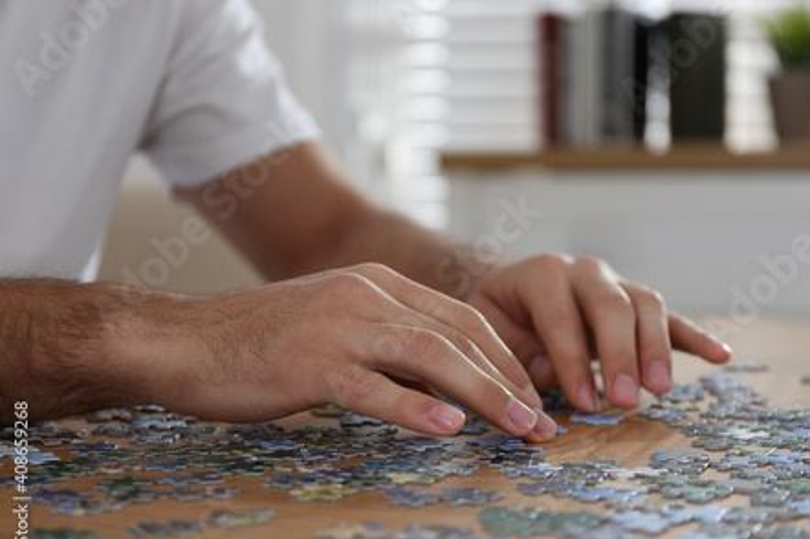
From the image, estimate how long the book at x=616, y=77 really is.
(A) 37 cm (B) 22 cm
(B) 22 cm

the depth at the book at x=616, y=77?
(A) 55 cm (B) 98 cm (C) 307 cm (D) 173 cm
(C) 307 cm

